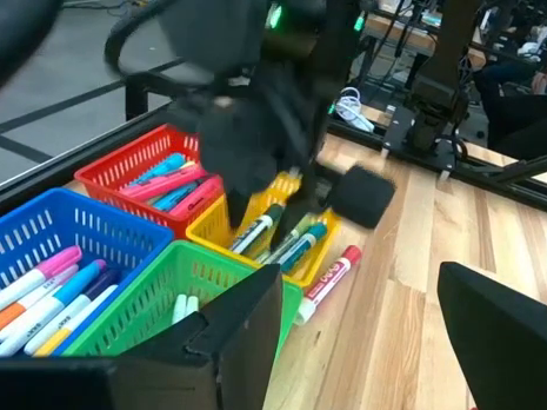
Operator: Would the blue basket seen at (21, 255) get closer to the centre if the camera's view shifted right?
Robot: no
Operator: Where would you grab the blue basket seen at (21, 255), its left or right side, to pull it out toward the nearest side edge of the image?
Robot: left
